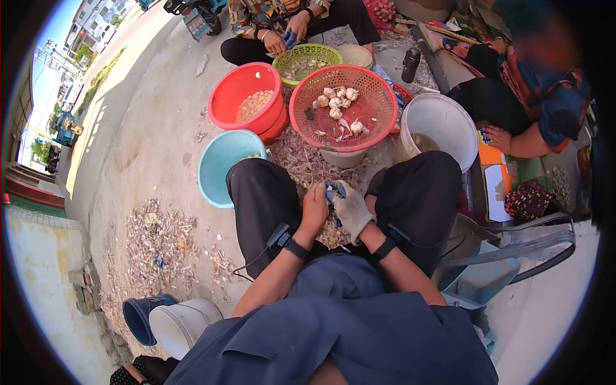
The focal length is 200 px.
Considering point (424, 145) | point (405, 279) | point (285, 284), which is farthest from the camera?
point (424, 145)

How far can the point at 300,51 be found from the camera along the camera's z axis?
33.26 inches

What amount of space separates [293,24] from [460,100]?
72.5 cm

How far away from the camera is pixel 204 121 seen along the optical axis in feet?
3.743

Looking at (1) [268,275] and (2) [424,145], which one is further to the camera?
(2) [424,145]

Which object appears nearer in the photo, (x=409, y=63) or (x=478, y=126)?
(x=478, y=126)

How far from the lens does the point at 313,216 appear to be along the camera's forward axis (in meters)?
0.436

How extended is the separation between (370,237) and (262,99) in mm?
851

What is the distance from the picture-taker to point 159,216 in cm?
109.2

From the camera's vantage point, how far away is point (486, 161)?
0.515 metres

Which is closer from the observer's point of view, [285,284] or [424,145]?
[285,284]

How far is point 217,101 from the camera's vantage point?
806 millimetres

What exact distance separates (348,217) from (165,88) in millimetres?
2019

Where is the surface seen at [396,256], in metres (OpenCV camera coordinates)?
(0.194, 0.155, 0.362)

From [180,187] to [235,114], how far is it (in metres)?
0.611

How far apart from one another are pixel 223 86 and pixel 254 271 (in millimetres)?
797

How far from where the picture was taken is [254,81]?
0.883m

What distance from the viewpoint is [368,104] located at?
0.690m

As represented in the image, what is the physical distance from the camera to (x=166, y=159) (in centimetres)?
118.2

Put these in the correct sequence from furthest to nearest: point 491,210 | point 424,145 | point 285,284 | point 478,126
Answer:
point 424,145
point 478,126
point 491,210
point 285,284

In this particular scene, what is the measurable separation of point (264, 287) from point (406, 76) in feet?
3.841

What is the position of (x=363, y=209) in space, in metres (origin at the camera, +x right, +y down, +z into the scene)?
(0.131, 0.060, 0.424)

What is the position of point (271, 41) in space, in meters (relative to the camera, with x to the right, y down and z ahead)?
(-0.146, -0.621, 0.699)
